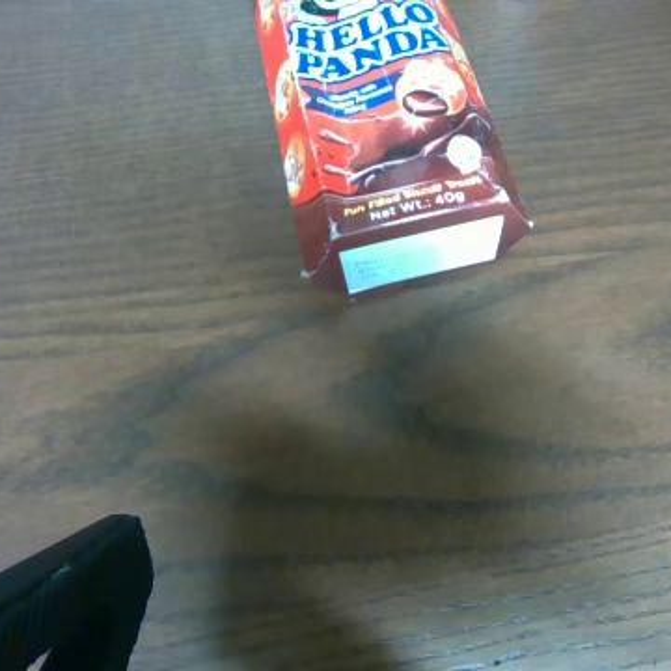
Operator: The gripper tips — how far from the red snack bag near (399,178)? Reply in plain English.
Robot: roughly 12.8 cm
